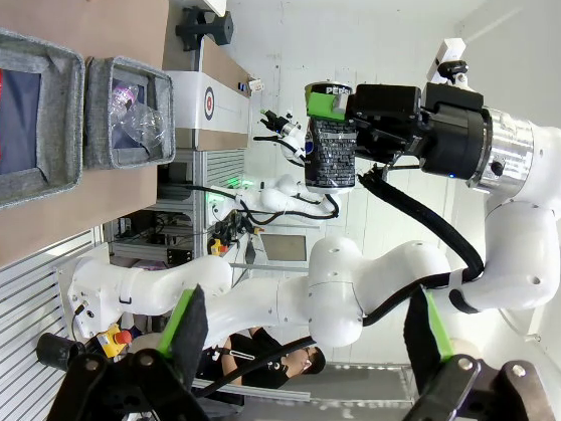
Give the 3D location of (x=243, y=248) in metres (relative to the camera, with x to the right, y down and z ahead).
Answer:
(-0.260, 0.271, 2.576)

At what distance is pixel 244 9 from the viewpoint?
10.716ft

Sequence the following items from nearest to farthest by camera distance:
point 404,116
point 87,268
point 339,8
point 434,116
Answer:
point 404,116
point 434,116
point 87,268
point 339,8

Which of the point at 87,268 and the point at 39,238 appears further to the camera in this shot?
the point at 87,268

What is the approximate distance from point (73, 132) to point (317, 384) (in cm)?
361.8

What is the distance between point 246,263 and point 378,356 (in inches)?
79.66

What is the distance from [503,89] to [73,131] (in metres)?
2.696

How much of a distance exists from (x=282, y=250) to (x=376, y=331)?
1.567m

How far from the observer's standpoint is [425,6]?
2.728 metres

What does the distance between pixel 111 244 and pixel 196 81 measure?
3.558ft

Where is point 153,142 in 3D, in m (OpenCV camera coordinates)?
(-0.323, -0.173, 0.881)

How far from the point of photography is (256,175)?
3345 millimetres

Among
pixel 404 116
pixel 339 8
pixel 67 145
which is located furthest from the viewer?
pixel 339 8

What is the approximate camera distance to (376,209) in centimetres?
340.4

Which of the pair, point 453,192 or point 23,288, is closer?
point 23,288

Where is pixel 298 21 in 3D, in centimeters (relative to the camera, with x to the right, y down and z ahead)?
(16.3, -182.7, 321.6)

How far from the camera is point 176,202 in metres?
1.883

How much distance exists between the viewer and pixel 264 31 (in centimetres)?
328.5

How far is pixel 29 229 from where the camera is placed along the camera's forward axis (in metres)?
0.504

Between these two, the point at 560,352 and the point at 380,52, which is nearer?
the point at 560,352

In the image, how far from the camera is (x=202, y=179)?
1.886m

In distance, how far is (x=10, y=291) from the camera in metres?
0.590

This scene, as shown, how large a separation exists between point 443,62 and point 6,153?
23.57 inches
